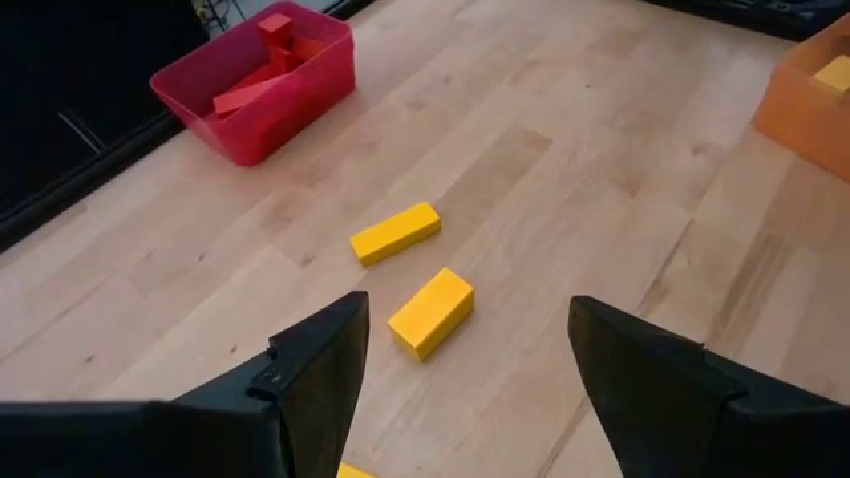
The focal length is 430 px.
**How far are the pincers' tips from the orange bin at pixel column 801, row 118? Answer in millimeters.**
423mm

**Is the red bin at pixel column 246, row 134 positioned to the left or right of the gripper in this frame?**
left

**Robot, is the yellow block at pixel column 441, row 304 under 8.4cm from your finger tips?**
no

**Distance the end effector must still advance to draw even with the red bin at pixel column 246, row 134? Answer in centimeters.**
32.5cm

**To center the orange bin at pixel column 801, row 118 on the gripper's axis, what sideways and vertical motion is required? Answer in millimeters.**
right by 310mm; up by 31mm

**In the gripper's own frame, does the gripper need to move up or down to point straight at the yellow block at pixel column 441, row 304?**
down

